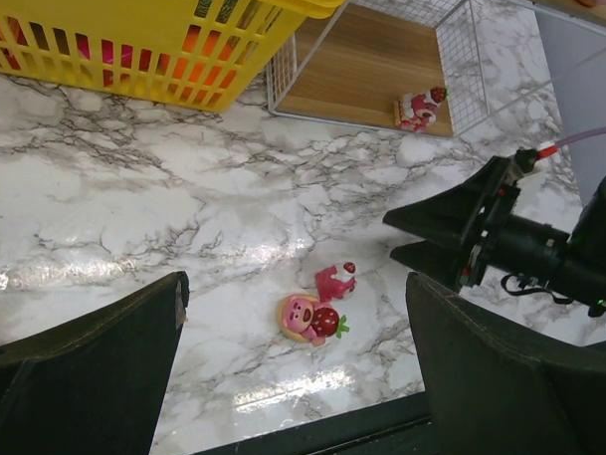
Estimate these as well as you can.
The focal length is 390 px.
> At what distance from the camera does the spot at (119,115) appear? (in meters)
0.415 m, roughly.
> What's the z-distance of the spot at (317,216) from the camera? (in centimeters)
The camera is 48.5 cm from the spot at (317,216).
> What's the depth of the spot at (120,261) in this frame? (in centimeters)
Its depth is about 38.5 cm.
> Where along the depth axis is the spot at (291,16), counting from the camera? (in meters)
Somewhere near 0.284 m.
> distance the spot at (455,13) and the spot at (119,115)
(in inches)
Close to 23.5 in.
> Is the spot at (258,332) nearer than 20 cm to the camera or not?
No
